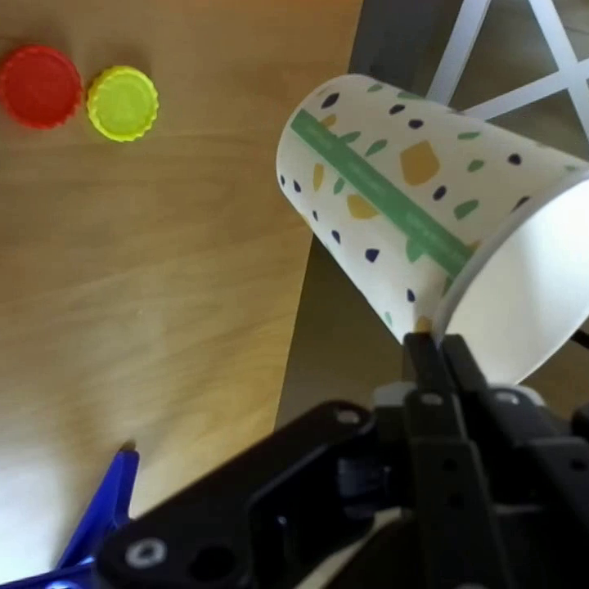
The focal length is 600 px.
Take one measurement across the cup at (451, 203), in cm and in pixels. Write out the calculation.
True size ≈ 7.0 cm
Endpoints: (407, 332), (481, 120)
Apparent size = √((481 - 407)² + (332 - 120)²) = 225 px
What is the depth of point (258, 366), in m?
0.460
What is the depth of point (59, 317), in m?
0.301
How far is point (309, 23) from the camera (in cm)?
32.2
